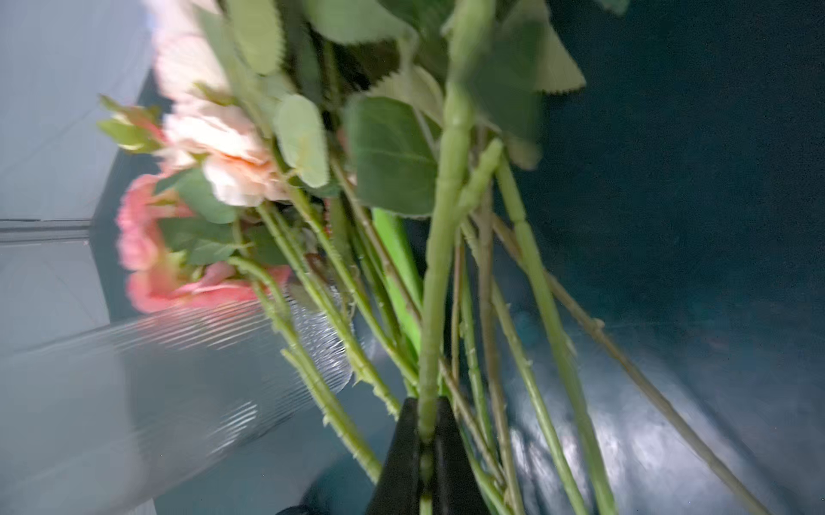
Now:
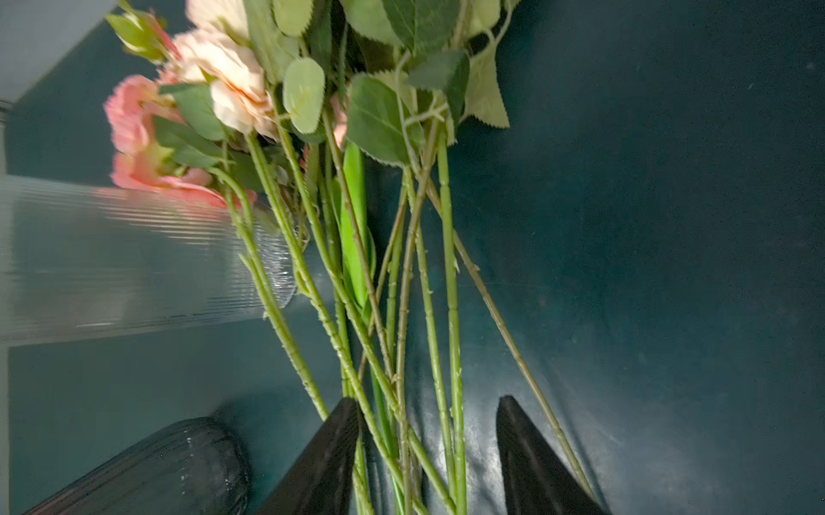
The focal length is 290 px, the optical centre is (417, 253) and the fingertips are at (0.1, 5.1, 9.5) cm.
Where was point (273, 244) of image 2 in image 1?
[316, 322]
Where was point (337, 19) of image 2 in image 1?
[311, 32]
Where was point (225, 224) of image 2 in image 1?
[259, 320]
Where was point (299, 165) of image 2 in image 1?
[324, 222]
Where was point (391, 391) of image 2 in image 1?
[501, 493]
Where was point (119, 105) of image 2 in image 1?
[128, 215]
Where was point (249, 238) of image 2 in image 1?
[288, 328]
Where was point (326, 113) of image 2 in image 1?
[335, 158]
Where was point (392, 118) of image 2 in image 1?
[417, 144]
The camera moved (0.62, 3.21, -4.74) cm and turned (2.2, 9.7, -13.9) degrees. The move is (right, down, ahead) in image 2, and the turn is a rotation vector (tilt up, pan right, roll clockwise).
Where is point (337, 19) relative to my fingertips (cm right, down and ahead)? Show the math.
Match in image 1: (311, 32)
Lens distortion: small, but non-square pixels can throw off triangulation
Estimated depth ~ 17.3 cm
Right of the camera ~ -4.8 cm
Down from the camera ~ -13.1 cm
Offset = (right, down, depth) - fingertips = (-4.8, -13.1, 17.3) - (0.1, 5.1, 9.5) = (-4.9, -18.2, 7.8) cm
Is that point where the fingertips would close? no
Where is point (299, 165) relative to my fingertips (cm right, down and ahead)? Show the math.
Match in image 1: (324, 222)
Lens distortion: small, but non-square pixels can throw off triangulation
Estimated depth ~ 21.5 cm
Right of the camera ~ -8.8 cm
Down from the camera ~ -6.1 cm
Offset = (right, down, depth) - fingertips = (-8.8, -6.1, 21.5) - (0.1, 5.1, 9.5) = (-8.9, -11.2, 12.0) cm
Is that point where the fingertips would close? no
